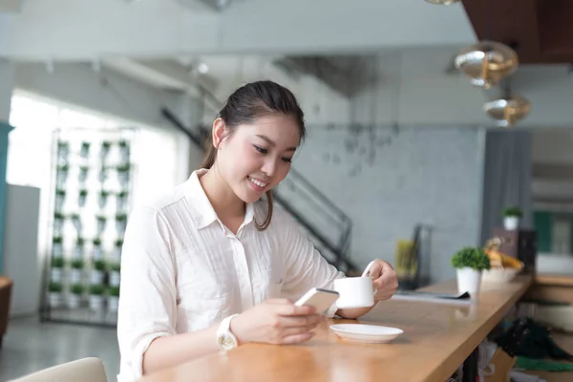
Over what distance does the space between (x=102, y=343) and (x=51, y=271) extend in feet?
5.99

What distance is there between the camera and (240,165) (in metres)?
1.78

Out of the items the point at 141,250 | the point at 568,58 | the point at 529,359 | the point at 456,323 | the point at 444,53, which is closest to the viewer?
the point at 141,250

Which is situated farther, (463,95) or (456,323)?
(463,95)

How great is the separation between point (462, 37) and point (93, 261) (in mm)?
5343

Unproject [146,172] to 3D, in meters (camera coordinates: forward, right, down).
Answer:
(12.77, -2.58, -0.34)

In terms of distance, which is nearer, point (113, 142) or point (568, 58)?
point (568, 58)

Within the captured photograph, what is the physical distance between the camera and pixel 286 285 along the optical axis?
2.22 m

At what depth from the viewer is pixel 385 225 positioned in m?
12.9

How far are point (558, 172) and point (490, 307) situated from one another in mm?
13931

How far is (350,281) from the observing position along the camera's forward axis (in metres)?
1.69

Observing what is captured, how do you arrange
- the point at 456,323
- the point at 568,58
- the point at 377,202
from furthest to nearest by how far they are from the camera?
the point at 377,202 > the point at 568,58 > the point at 456,323

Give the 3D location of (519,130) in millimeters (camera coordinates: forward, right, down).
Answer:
(11758, 3964, -1029)

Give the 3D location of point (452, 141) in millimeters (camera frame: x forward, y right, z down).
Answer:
(12398, 2966, -880)

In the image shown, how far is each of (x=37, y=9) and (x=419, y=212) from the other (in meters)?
7.45

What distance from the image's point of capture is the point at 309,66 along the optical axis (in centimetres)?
1033

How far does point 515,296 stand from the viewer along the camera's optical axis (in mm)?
3428

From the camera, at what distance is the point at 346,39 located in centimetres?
683

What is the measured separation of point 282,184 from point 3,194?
6.29m

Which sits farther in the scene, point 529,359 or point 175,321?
point 529,359

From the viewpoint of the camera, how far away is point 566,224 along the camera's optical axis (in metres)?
27.2

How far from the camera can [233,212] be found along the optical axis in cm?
197

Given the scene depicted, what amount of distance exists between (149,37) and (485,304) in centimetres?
569
